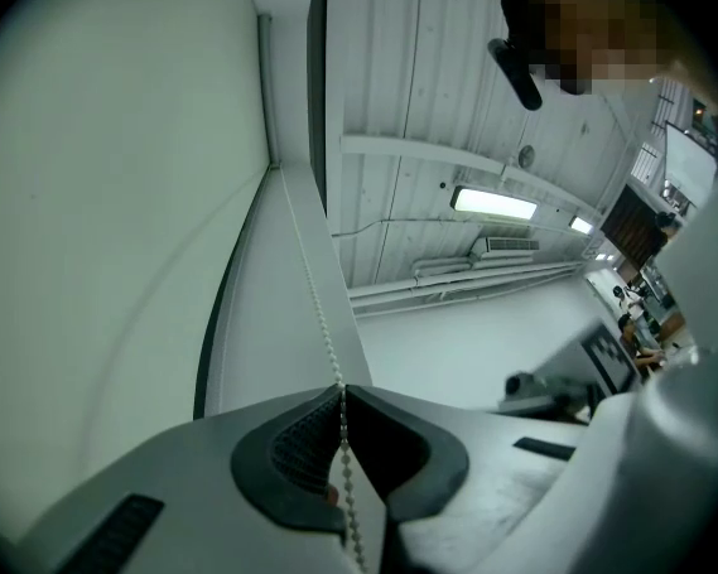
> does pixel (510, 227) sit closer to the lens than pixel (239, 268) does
No.
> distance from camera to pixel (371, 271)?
2.17 m.
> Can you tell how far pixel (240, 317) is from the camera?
0.28 m.
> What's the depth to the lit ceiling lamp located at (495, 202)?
1.45 m.
